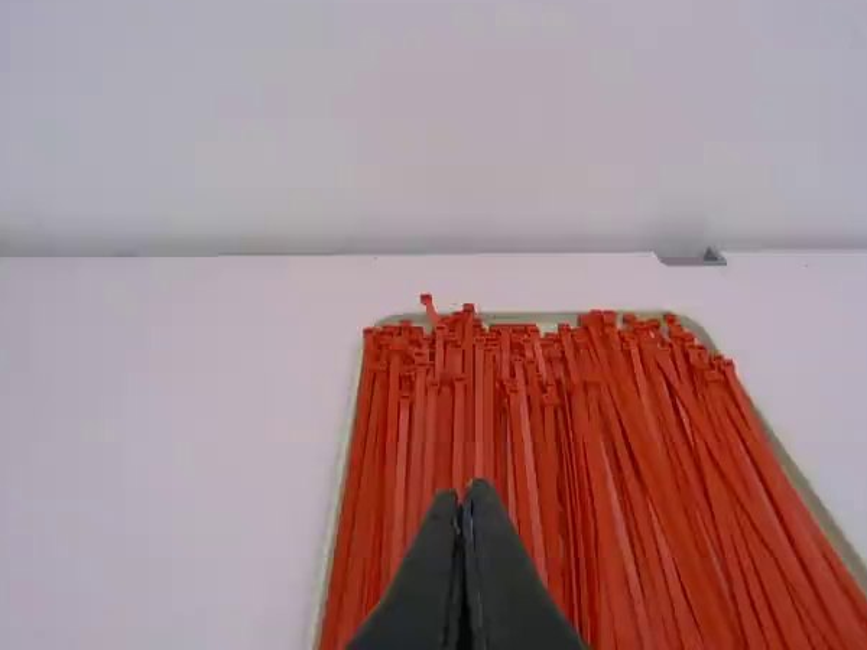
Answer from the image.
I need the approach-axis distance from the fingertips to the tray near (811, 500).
16.2 cm.

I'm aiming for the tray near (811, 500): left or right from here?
Right.

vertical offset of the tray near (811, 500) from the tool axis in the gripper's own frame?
Down by 16.0 cm.

